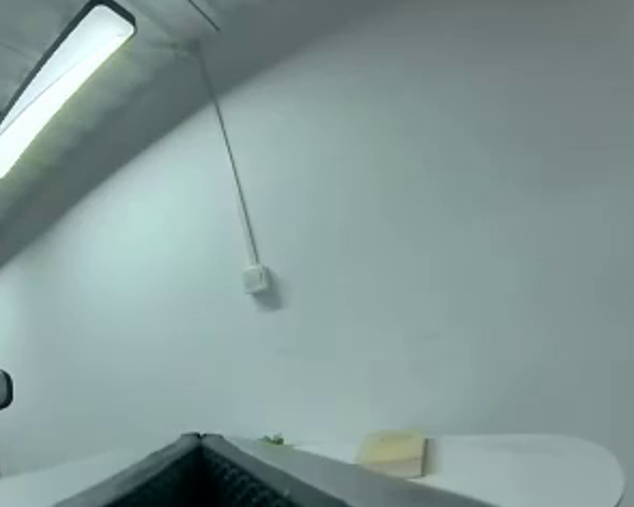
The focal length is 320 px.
From the camera, how far is point column 99, row 394 (m)? Just the number. 1.39
Is point column 347, row 392 nearer to the camera than point column 168, row 84, or the other way round? point column 347, row 392
Could you estimate how far point column 89, row 342 is from the camera (m)? Just the number. 1.48
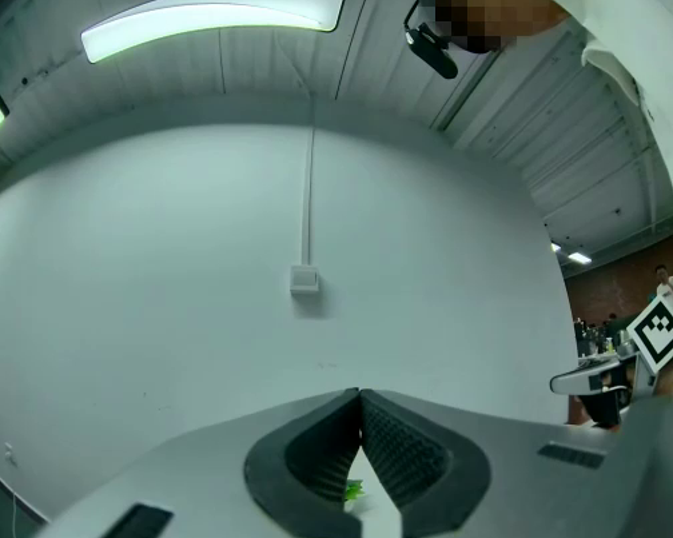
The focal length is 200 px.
From the camera, how far is point column 290, row 369 (m)? Just the number. 0.58
Is point column 196, row 196 nearer to the camera than point column 411, row 143, or the other way round? point column 196, row 196
Could you estimate how far point column 512, row 327 is from the camera (m)? Just the number. 0.78
